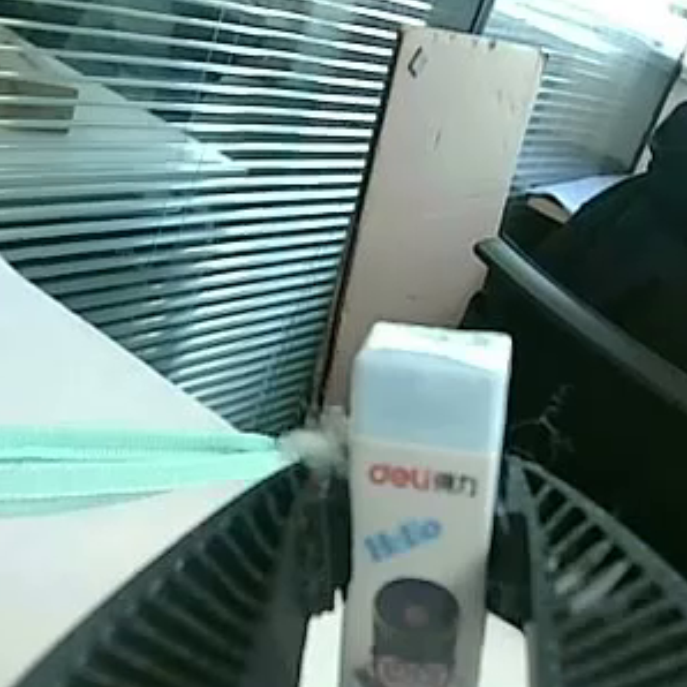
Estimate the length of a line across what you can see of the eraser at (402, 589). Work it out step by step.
Physical span ≈ 1.7 cm
Edges: (348, 585), (484, 597)
Span in pixels = √((484 - 348)² + (597 - 585)²) = 137 px
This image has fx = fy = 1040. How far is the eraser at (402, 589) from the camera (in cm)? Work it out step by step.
Distance from the camera = focal length × physical span / span in pixels = 1040 × 1.7 / 137 = 12.9 cm
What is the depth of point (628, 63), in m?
1.947
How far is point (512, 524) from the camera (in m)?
0.127
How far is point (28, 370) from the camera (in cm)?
72.4
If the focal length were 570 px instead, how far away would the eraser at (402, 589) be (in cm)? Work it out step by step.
Distance from the camera = focal length × physical span / span in pixels = 570 × 1.7 / 137 = 7.1 cm
